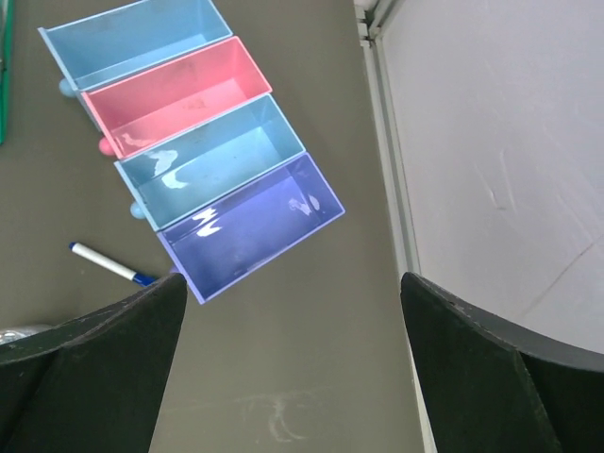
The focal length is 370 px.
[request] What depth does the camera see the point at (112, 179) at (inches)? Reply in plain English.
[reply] The distance between the lens and the point at (112, 179) is 15.8 in.
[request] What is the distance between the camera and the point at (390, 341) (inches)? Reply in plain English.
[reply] In camera coordinates, the point at (390, 341) has a depth of 17.2 in.
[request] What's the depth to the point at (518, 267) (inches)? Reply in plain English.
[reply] The point at (518, 267) sits 13.7 in from the camera.
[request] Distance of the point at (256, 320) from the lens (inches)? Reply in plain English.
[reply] The camera is separated from the point at (256, 320) by 15.9 in.
